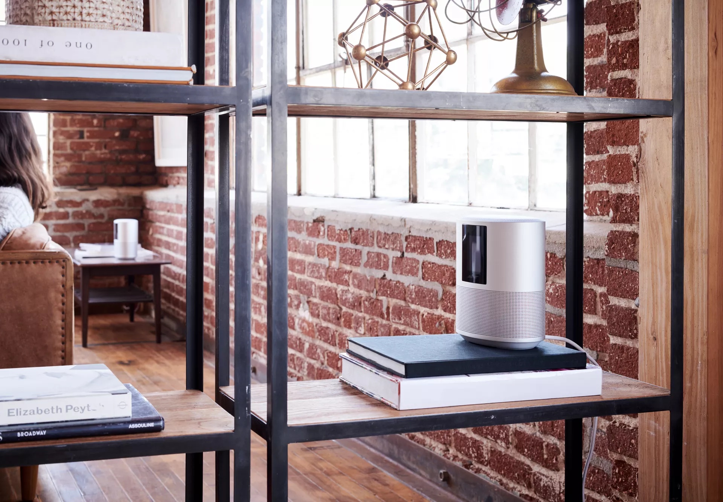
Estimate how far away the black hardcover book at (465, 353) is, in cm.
252.6
